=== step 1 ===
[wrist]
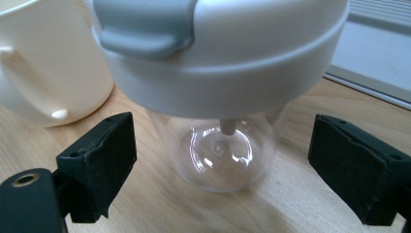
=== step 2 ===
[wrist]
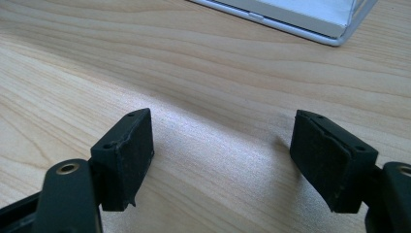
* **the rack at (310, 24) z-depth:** 13.3 cm
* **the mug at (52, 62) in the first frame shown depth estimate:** 14.3 cm
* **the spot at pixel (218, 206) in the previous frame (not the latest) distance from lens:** 12.7 cm
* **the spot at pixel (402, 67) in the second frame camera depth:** 13.1 cm
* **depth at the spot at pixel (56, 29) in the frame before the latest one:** 13.9 cm
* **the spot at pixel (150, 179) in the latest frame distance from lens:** 9.8 cm
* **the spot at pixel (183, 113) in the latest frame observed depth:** 11.5 cm
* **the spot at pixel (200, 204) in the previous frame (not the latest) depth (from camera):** 12.9 cm
